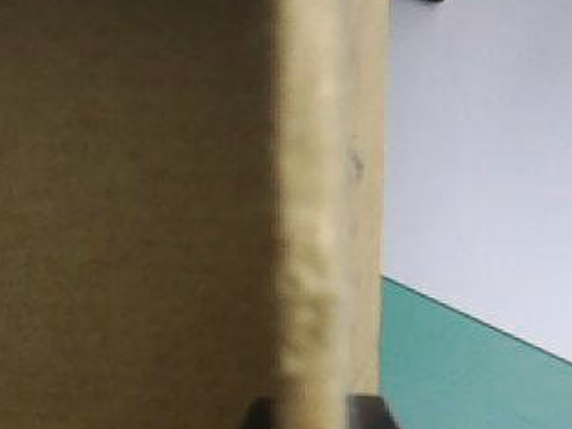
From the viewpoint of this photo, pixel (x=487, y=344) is 0.59 m away.
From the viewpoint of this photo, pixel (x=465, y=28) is 2.06 m away.
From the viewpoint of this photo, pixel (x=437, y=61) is 1.98 m away.
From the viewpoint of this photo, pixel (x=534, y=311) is 1.55 m away.
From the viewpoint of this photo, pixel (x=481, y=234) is 1.66 m away.
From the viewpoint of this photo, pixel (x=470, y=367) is 0.58 m away.
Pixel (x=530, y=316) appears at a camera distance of 1.54 m.
